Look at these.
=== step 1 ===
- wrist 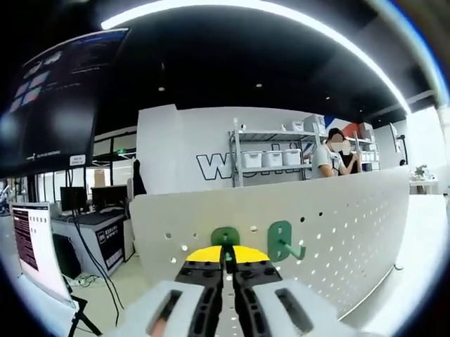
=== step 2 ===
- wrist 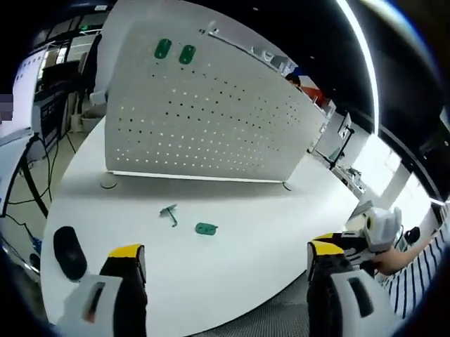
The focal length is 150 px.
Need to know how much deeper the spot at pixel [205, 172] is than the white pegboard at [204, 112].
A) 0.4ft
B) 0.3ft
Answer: A)
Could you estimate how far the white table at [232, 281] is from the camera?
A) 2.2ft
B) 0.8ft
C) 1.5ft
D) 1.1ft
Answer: B)
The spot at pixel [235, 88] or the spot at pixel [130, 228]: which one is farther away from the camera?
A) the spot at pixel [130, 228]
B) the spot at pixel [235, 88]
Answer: B)
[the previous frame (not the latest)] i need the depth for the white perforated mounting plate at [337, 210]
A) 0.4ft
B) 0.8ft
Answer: A)
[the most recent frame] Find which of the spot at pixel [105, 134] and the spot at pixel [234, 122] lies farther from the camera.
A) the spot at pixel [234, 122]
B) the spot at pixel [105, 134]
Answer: A)
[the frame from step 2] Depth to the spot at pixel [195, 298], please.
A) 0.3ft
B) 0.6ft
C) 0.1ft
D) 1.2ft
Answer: B)
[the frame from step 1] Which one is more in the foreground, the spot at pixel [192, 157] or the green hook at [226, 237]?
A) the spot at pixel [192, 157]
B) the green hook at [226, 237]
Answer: B)
